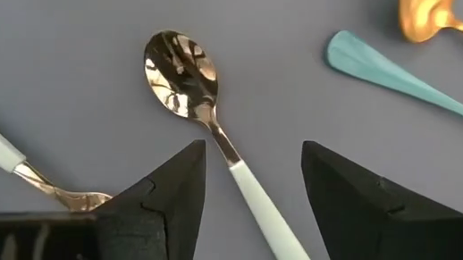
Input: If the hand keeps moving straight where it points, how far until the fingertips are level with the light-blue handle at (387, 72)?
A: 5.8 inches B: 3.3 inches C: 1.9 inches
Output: C
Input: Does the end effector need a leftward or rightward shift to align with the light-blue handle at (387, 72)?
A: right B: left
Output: A
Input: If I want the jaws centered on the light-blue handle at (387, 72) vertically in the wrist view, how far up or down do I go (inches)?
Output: 0.7 inches up.
